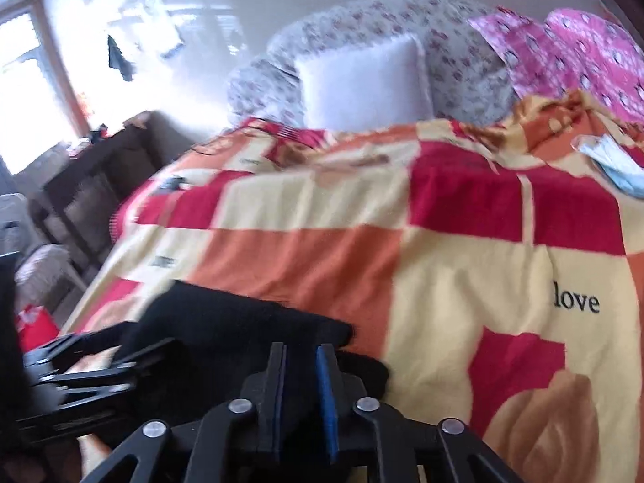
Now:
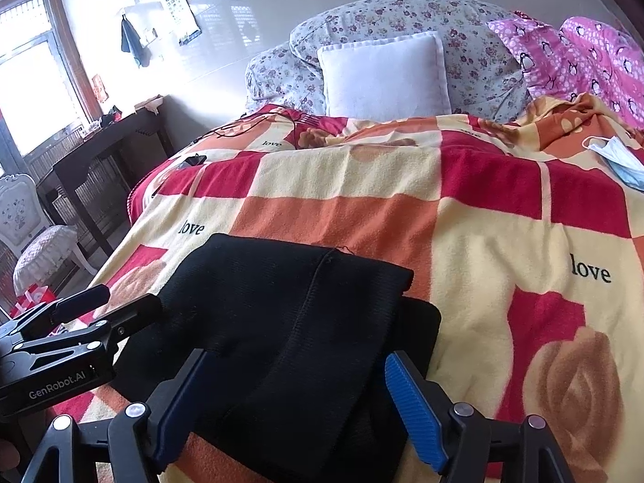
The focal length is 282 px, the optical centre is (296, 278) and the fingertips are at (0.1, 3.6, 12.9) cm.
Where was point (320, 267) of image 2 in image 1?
[259, 325]
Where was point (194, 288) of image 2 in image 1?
[148, 337]
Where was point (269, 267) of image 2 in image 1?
[216, 320]
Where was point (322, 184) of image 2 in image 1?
[284, 214]
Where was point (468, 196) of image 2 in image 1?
[438, 222]
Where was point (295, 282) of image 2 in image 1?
[238, 339]
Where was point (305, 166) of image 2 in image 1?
[268, 194]
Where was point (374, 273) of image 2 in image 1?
[311, 329]
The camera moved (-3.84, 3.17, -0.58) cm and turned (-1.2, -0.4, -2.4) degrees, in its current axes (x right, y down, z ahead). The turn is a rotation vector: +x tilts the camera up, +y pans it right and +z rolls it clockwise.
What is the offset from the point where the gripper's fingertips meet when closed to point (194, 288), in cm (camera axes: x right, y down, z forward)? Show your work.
In image 1: (148, 337)
Lens distortion: too large to triangulate
Estimated depth: about 19.9 cm
Right of the camera: about -7.6 cm
Down from the camera: about 0.7 cm
Offset = (right, down, depth) - fingertips = (-7.6, 0.7, 19.9) - (0.1, 3.6, 12.9) = (-7.7, -2.9, 7.0) cm
Between the fingers? no
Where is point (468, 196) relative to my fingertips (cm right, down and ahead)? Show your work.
In image 1: (438, 222)
Lens distortion: too large to triangulate
Estimated depth: about 23.4 cm
Right of the camera: about 17.1 cm
Down from the camera: about -8.2 cm
Offset = (right, down, depth) - fingertips = (17.1, -8.2, 23.4) - (0.1, 3.6, 12.9) = (17.0, -11.8, 10.5) cm
Between the fingers? no
